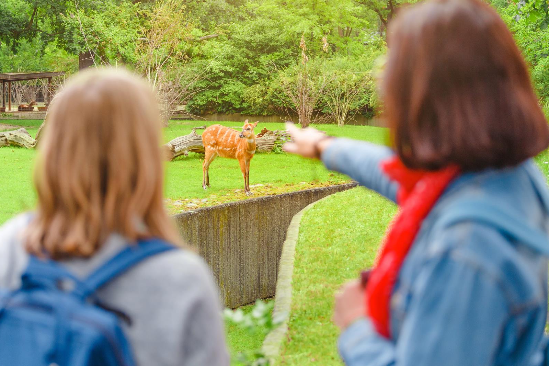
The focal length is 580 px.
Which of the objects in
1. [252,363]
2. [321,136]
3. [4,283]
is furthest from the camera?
[252,363]

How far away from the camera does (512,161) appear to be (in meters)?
1.02

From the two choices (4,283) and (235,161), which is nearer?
(4,283)

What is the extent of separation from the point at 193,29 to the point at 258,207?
14.0 m

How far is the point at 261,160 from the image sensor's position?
1430cm

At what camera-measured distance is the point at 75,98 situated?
112 centimetres

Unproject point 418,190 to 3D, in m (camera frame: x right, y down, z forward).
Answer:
(0.27, 0.01, 1.09)

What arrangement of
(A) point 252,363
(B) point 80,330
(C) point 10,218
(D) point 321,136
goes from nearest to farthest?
1. (B) point 80,330
2. (D) point 321,136
3. (A) point 252,363
4. (C) point 10,218

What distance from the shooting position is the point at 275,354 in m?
3.87

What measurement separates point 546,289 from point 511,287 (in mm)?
186

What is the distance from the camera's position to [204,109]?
1001 inches

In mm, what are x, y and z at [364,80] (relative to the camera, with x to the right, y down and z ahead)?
(3056, -3493, 19810)

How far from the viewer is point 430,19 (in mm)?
1055

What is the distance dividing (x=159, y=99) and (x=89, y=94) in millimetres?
12856

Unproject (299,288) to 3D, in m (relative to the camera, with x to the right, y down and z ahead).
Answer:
(0.23, 0.97, 5.34)

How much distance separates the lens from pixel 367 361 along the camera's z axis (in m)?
1.09

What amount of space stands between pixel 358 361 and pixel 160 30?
15723mm

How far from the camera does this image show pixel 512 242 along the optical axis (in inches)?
37.9

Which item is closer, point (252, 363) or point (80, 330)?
point (80, 330)

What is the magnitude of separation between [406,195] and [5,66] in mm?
43759

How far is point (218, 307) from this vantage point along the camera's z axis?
3.80 feet

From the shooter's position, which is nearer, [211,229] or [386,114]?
[386,114]

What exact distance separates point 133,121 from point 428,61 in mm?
564
